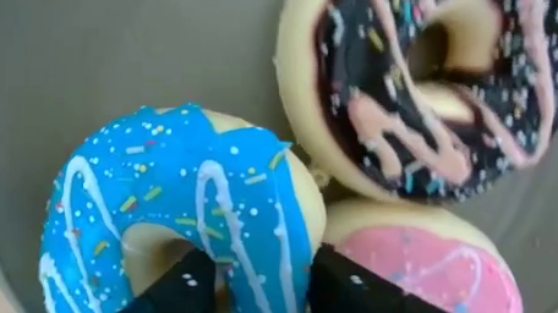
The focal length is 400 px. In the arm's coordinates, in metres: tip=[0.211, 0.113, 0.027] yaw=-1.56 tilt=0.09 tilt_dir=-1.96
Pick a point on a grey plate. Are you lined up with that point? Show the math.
Grey plate: pixel (38, 103)
Spot straight below the gripper: (259, 257)
Offset right in the picture ≈ -0.064 m
Offset up in the picture ≈ 0.037 m
Picture right, in the arm's axes = (cos(yaw), sin(yaw)) = (cos(-1.56), sin(-1.56)) = (0.011, -1.000)
Picture up, in the arm's axes = (-sin(yaw), cos(yaw)) = (1.000, 0.011)
Move = offset right × picture right + offset up × picture up = -0.064 × (0.011, -1.000) + 0.037 × (1.000, 0.011) = (0.036, 0.064) m
New position = tip + move = (0.211, 0.113) + (0.036, 0.064) = (0.247, 0.177) m
Distance to move = √(0.036² + 0.064²) = 0.073 m
Lined up (within 0.02 m)? 0.073 ≥ 0.02, so no
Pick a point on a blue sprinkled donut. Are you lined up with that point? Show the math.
Blue sprinkled donut: pixel (184, 232)
Spot straight below the gripper: (259, 257)
Offset right in the picture ≈ -0.020 m
Offset up in the picture ≈ 0.015 m
Picture right, in the arm's axes = (cos(yaw), sin(yaw)) = (cos(-1.56), sin(-1.56)) = (0.011, -1.000)
Picture up, in the arm's axes = (-sin(yaw), cos(yaw)) = (1.000, 0.011)
Move = offset right × picture right + offset up × picture up = -0.020 × (0.011, -1.000) + 0.015 × (1.000, 0.011) = (0.015, 0.020) m
New position = tip + move = (0.211, 0.113) + (0.015, 0.020) = (0.226, 0.133) m
Distance to move = √(0.015² + 0.020²) = 0.025 m
Lined up (within 0.02 m)? 0.025 ≥ 0.02, so no
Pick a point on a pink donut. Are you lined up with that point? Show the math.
Pink donut: pixel (441, 279)
Spot straight below the gripper: (259, 257)
Offset right in the picture ≈ 0.051 m
Offset up in the picture ≈ -0.006 m
Picture right, in the arm's axes = (cos(yaw), sin(yaw)) = (cos(-1.56), sin(-1.56)) = (0.011, -1.000)
Picture up, in the arm's axes = (-sin(yaw), cos(yaw)) = (1.000, 0.011)
Move = offset right × picture right + offset up × picture up = 0.051 × (0.011, -1.000) + (-0.006) × (1.000, 0.011) = (-0.005, -0.051) m
New position = tip + move = (0.211, 0.113) + (-0.005, -0.051) = (0.206, 0.062) m
Distance to move = √((-0.005)² + (-0.051)²) = 0.051 m
Lined up (within 0.02 m)? 0.051 ≥ 0.02, so no
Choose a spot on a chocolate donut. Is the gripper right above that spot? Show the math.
Chocolate donut: pixel (430, 72)
Spot straight below the gripper: (259, 257)
Offset right in the picture ≈ 0.055 m
Offset up in the picture ≈ 0.046 m
Picture right, in the arm's axes = (cos(yaw), sin(yaw)) = (cos(-1.56), sin(-1.56)) = (0.011, -1.000)
Picture up, in the arm's axes = (-sin(yaw), cos(yaw)) = (1.000, 0.011)
Move = offset right × picture right + offset up × picture up = 0.055 × (0.011, -1.000) + 0.046 × (1.000, 0.011) = (0.047, -0.054) m
New position = tip + move = (0.211, 0.113) + (0.047, -0.054) = (0.258, 0.059) m
Distance to move = √(0.047² + (-0.054)²) = 0.072 m
Lined up (within 0.02 m)? 0.072 ≥ 0.02, so no
